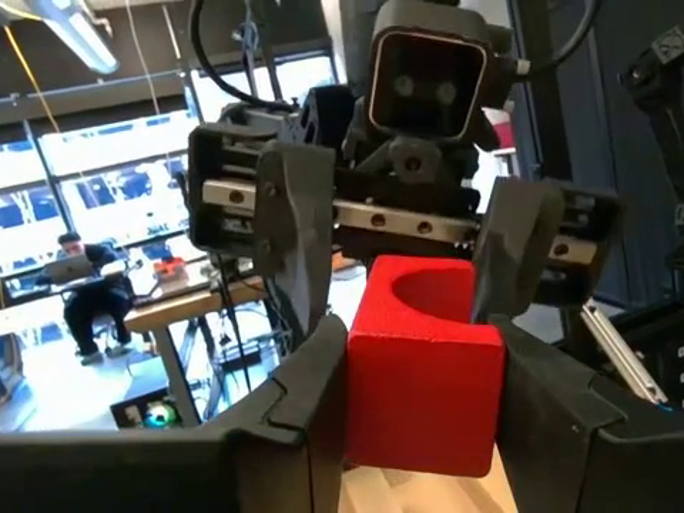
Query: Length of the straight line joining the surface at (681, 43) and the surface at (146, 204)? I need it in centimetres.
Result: 397
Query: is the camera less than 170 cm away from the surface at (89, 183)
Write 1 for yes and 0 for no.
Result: 0
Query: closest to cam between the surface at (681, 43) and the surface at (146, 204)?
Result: surface at (681, 43)
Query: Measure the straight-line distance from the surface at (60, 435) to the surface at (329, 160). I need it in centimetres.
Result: 15
